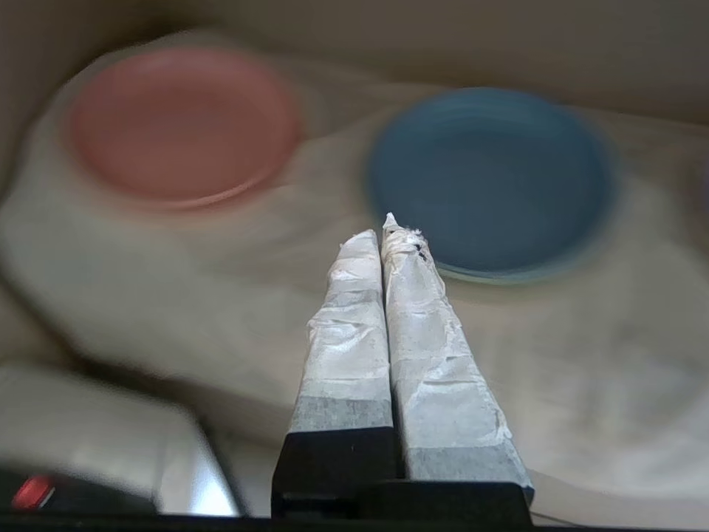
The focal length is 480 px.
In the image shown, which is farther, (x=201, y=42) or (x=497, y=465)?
(x=201, y=42)

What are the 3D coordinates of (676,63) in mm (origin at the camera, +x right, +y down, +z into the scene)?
(304, -191, 452)

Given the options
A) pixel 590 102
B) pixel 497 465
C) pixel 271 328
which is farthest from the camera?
pixel 590 102

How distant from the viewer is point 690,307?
31.4cm

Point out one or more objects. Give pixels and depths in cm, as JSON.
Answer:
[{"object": "pink plate", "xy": [183, 122], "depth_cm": 41.5}]

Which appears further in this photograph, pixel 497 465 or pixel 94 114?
pixel 94 114

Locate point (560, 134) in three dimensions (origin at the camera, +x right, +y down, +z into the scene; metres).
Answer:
(0.168, -0.108, 0.392)

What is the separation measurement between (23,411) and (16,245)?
25.8 cm

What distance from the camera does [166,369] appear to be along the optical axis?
0.486m

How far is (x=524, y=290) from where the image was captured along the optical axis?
316 mm

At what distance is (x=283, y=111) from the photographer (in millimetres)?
411

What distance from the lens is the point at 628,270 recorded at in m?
0.326

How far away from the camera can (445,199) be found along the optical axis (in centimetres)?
37.1

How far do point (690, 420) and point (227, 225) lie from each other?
360 mm

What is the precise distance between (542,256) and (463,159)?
0.112 m

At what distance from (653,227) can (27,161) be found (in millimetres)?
488

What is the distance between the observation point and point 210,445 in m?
0.527

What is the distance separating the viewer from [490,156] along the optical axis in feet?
1.299
